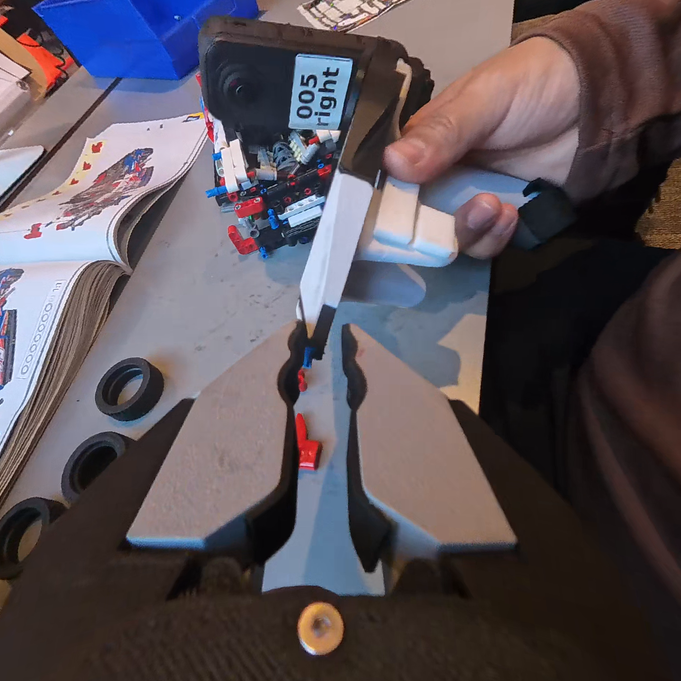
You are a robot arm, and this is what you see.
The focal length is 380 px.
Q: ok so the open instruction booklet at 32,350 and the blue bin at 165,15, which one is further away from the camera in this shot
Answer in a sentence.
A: The blue bin is more distant.
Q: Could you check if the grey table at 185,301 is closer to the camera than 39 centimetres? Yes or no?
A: yes
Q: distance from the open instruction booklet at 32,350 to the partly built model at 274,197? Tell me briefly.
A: About 20.8 centimetres.
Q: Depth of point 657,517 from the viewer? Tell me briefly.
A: Roughly 16.7 centimetres from the viewpoint.
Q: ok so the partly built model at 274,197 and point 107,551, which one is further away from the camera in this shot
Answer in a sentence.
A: It's the partly built model at 274,197.
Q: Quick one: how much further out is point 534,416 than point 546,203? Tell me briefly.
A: 7.7 centimetres more distance.
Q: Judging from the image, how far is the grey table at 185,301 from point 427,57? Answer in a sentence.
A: My estimate is 34.3 centimetres.
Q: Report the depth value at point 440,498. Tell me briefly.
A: About 7.0 centimetres.
